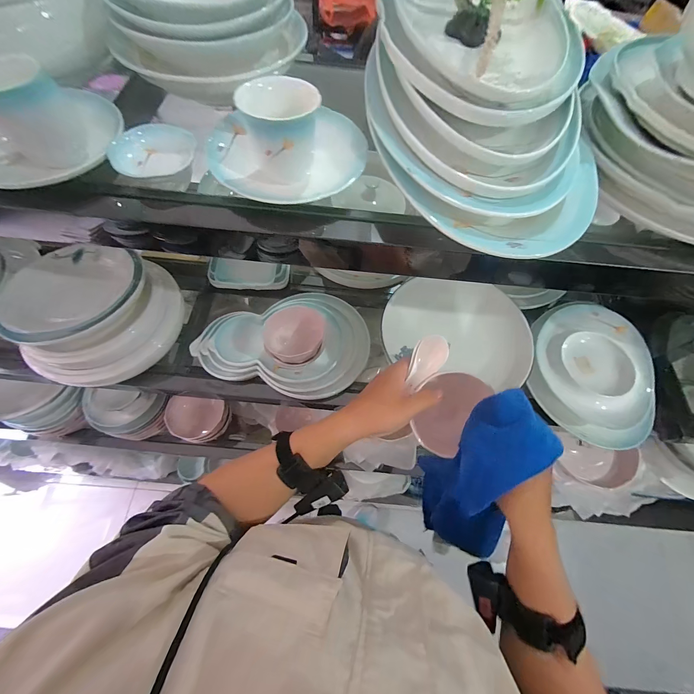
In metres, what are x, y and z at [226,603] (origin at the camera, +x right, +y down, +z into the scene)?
(-0.087, 0.185, 0.216)

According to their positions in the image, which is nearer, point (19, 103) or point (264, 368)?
point (19, 103)

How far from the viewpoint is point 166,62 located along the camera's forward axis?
413 mm

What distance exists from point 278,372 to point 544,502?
0.46 metres

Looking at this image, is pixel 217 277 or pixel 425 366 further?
pixel 217 277

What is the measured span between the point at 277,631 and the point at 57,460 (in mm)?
1428

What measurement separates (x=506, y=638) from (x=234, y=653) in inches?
12.93

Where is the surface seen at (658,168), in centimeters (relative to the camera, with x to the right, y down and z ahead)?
(39.1, -22.5, 37.5)

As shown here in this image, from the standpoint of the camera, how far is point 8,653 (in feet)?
0.53

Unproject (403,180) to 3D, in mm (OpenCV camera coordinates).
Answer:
(61, -180, 323)

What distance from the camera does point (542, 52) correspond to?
316 millimetres

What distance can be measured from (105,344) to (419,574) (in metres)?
0.62

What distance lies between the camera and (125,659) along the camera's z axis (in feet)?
0.57

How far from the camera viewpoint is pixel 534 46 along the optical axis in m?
0.32

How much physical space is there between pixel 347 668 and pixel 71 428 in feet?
3.53

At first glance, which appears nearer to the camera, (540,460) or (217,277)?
(540,460)

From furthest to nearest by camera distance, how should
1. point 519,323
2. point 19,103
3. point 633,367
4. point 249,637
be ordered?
point 633,367
point 519,323
point 19,103
point 249,637

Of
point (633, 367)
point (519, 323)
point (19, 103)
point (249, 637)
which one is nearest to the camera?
point (249, 637)

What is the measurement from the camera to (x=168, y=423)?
0.82 meters

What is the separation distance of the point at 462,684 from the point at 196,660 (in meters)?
0.19

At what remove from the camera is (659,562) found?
140.3 centimetres

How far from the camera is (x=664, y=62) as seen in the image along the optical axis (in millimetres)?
327

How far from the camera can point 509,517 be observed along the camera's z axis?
0.34 meters
